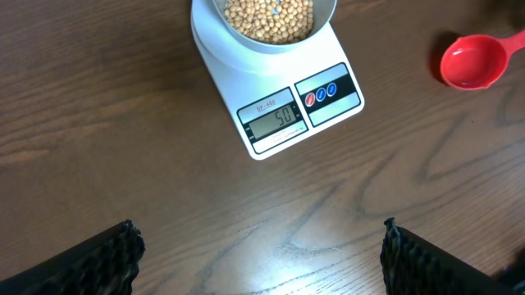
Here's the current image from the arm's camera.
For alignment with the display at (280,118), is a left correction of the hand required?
No

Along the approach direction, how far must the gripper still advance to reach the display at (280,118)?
21.5 cm

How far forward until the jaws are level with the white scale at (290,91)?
23.0 cm

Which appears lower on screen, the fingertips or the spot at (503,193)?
The fingertips

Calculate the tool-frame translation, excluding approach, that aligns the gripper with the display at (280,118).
Right by 1.7 cm, down by 3.1 cm

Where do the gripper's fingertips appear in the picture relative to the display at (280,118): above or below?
Below

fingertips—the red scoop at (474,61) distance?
39.1 cm

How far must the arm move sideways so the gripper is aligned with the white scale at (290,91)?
Right by 2.9 cm

